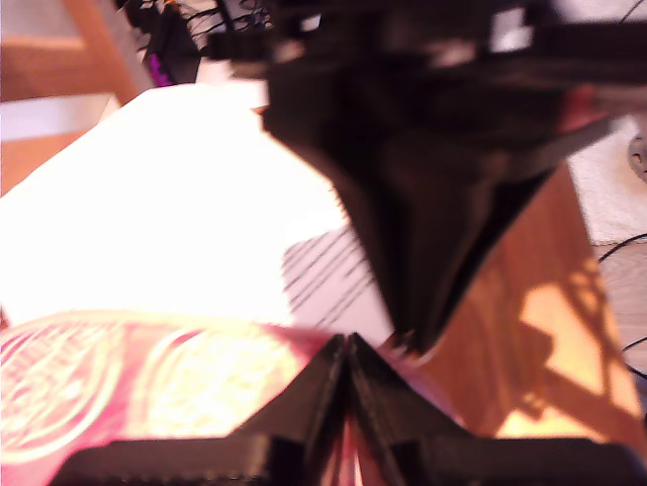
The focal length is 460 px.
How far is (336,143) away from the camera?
0.12 meters

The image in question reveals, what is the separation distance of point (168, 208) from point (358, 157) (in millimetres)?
214

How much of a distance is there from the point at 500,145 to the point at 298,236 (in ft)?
0.60

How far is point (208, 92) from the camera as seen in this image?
1.177ft

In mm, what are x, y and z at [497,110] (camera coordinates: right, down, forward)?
(33, -27, 91)

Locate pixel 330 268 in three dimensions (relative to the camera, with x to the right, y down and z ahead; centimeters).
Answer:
(0.0, 1.1, 25.1)

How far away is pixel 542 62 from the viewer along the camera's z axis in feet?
0.30

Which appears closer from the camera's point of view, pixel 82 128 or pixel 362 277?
pixel 362 277

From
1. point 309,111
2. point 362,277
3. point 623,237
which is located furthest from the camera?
point 623,237

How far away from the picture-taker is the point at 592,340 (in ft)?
0.67

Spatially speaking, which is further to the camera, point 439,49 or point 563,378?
point 563,378

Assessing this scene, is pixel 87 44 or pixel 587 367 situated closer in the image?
pixel 587 367

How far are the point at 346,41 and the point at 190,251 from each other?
196 mm

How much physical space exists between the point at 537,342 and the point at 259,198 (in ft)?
0.58

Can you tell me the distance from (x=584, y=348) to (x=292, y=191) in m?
0.18

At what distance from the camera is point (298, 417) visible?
0.09m

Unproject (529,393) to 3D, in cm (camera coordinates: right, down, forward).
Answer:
(8.5, 6.2, 19.7)

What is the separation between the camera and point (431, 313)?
13.1 cm

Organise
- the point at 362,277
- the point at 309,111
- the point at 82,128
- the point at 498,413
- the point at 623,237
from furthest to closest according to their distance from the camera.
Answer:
the point at 623,237, the point at 82,128, the point at 362,277, the point at 498,413, the point at 309,111

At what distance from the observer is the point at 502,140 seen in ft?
0.31

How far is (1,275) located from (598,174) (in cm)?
121.5

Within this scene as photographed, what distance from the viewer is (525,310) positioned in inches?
8.53

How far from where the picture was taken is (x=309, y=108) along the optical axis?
4.88 inches
